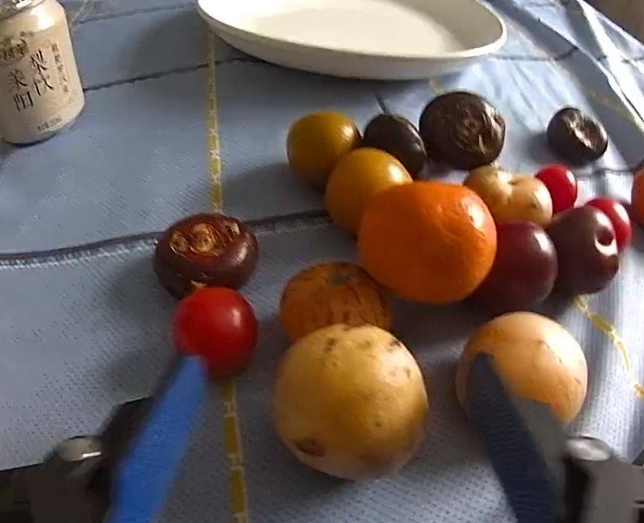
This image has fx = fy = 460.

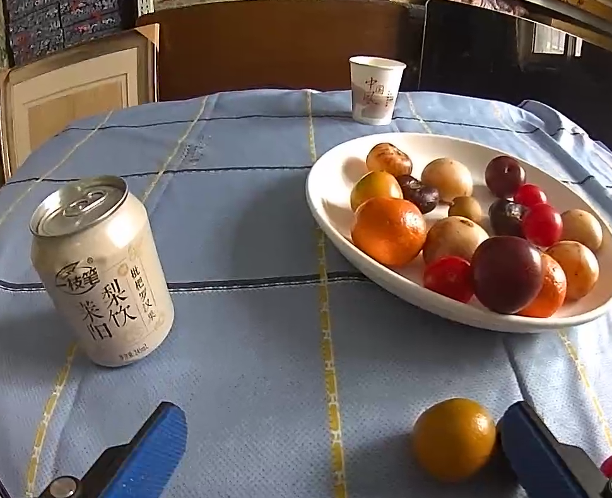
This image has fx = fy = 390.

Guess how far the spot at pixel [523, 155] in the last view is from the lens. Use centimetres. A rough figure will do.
45 cm

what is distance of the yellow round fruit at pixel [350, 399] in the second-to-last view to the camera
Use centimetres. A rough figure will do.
11 cm

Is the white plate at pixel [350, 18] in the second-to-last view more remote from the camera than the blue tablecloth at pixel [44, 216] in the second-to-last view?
yes

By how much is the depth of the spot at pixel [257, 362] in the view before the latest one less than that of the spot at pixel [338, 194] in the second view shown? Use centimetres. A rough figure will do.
14 cm

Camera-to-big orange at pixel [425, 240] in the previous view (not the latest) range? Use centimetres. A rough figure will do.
14 cm

